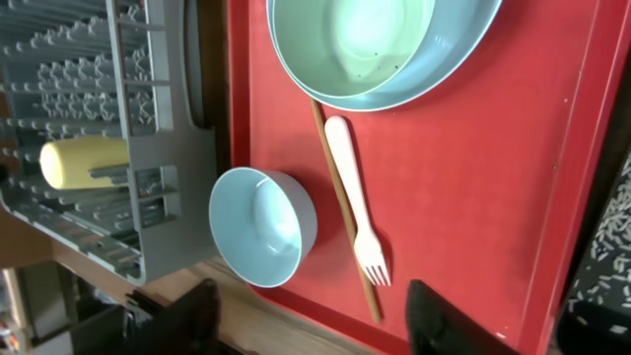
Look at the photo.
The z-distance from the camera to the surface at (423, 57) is 22.7 centimetres.
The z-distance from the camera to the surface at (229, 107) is 35.7 centimetres.
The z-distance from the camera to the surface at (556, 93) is 19.8 centimetres.
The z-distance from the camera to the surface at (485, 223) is 23.4 centimetres.
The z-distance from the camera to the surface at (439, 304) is 7.5 centimetres.
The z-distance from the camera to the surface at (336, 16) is 26.2 centimetres.
